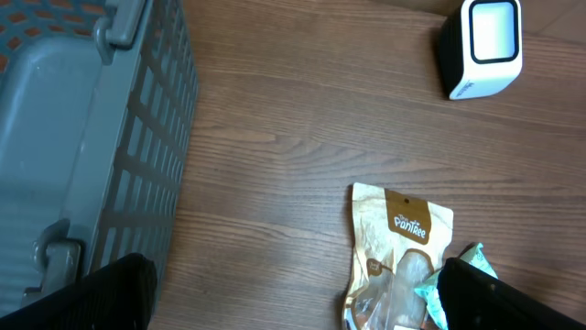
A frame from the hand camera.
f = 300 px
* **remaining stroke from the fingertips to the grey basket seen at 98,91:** 7.6 cm.
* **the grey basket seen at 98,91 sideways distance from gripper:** Left 9.6 cm.
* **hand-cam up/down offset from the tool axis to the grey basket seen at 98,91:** Up 4.1 cm.
